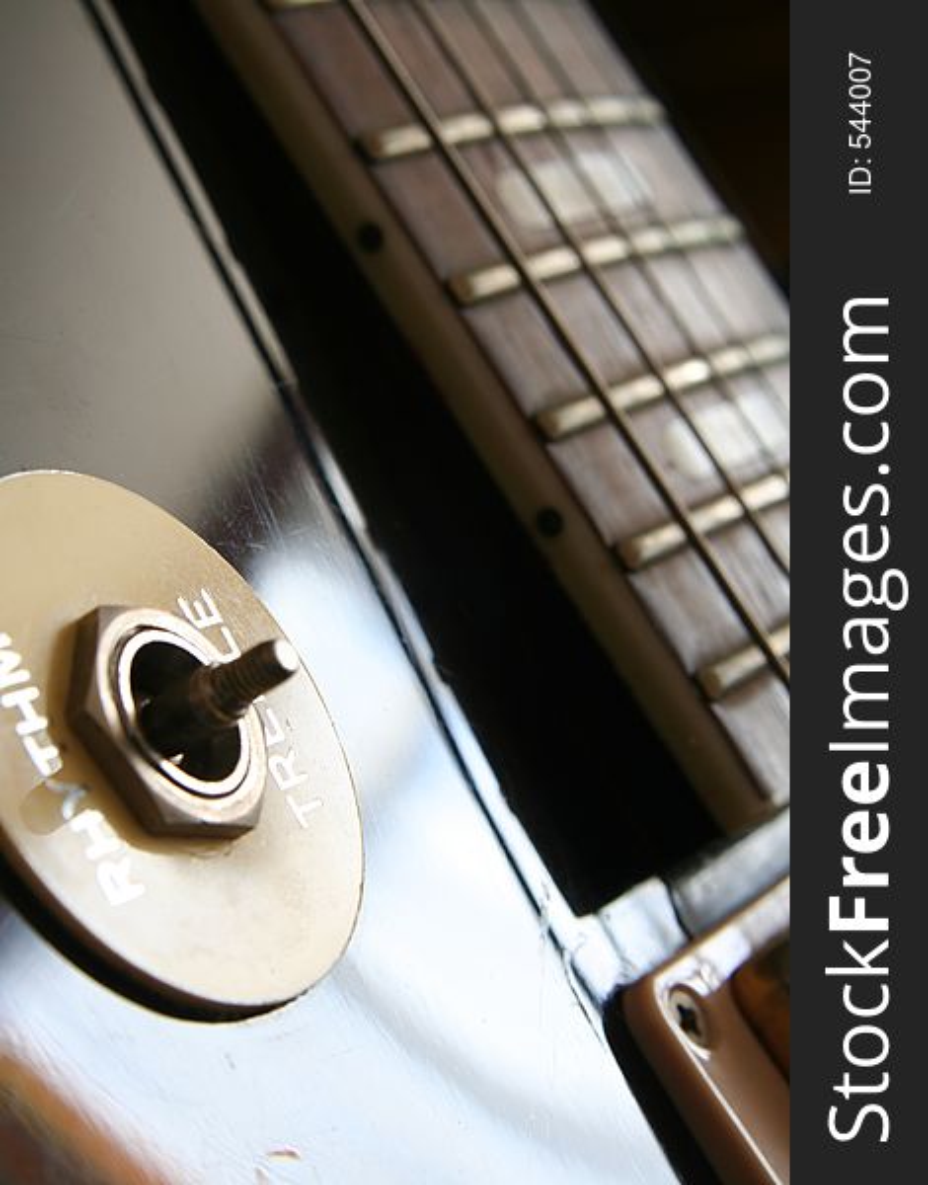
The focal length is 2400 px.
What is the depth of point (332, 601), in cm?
17.8
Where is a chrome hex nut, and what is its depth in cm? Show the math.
Location: (129, 745)
Endpoints: (87, 615), (228, 836)
Size in pixels = √((228 − 87)² + (836 − 615)²) = 262 px
Physical size ≈ 1.6 cm
Distance from the camera = focal length × physical size / size in pixels = 2400 × 1.6 / 262 = 14.7 cm
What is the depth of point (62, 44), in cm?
18.5
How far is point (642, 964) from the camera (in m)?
0.185
